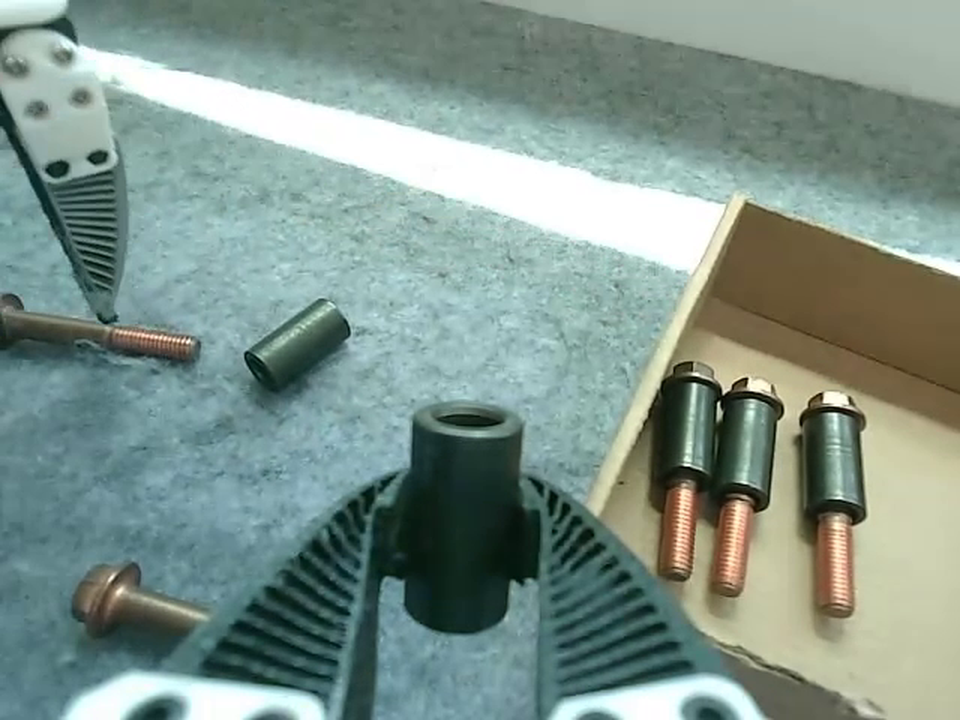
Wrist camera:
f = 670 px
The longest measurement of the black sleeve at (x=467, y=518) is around 4 cm.
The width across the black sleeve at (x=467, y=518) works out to 2 cm.
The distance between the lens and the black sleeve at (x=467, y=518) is 11 cm.
